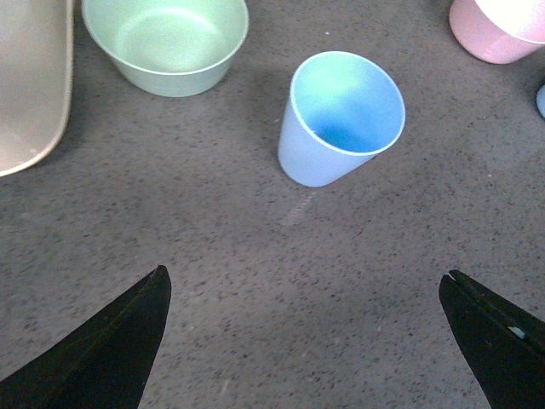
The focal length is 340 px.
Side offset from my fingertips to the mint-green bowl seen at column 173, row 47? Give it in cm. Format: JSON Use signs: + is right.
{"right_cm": -9.4}
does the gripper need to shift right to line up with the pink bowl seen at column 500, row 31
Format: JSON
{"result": true}
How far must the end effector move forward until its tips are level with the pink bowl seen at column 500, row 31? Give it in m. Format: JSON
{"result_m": 0.304}
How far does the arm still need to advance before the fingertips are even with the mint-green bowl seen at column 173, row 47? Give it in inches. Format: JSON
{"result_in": 9.7}
